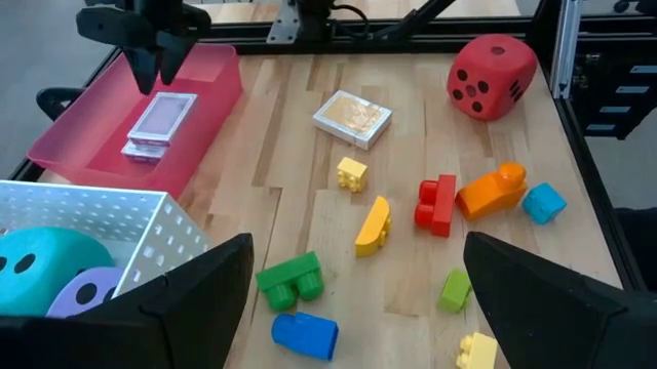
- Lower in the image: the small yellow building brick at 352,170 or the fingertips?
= the fingertips
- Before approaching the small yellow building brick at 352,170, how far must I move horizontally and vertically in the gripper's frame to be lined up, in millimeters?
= right: 14 / down: 60
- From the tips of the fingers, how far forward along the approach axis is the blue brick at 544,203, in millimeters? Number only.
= 226
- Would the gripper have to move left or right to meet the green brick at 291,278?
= left
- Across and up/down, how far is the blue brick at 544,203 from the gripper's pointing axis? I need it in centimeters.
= right: 21.4 / down: 7.9
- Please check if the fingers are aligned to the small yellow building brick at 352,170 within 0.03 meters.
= nope
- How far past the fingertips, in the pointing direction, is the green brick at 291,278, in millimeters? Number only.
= 179
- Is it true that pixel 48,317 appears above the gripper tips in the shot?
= nope
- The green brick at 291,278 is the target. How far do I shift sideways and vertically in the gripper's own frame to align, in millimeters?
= left: 50 / down: 139
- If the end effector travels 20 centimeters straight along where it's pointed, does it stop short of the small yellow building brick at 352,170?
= yep
